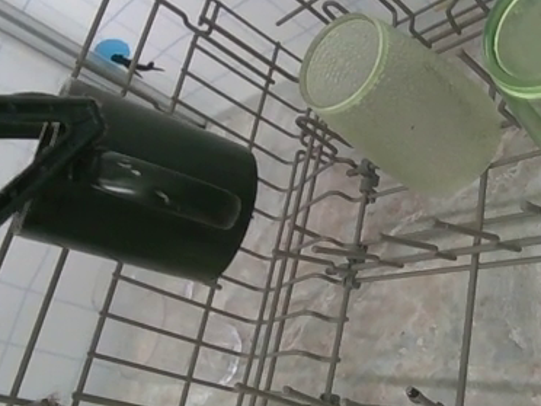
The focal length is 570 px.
The dark mug at (149,203) appears at a camera distance of 10.0 inches.
Along the camera's viewing axis, the spot at pixel (272,186) is 23.1 inches out.
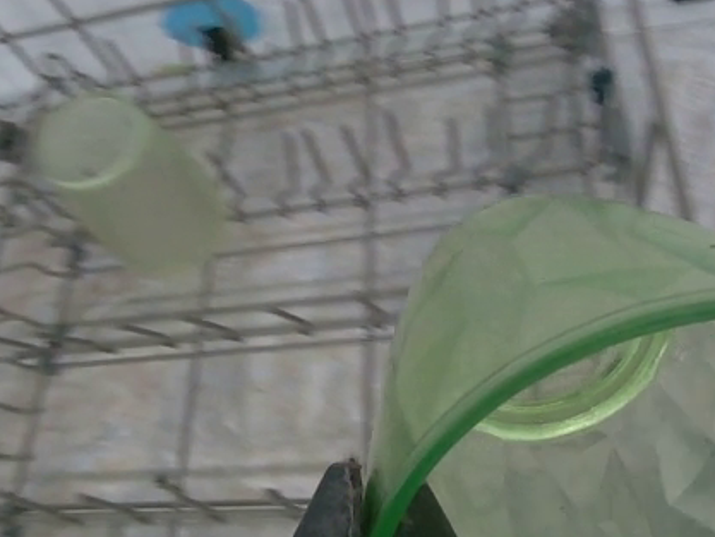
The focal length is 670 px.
The spot at pixel (422,124) appears at a camera distance of 18.7 inches.
Along the camera's viewing axis, the translucent green cup at (628,407) is 6.0 inches out.
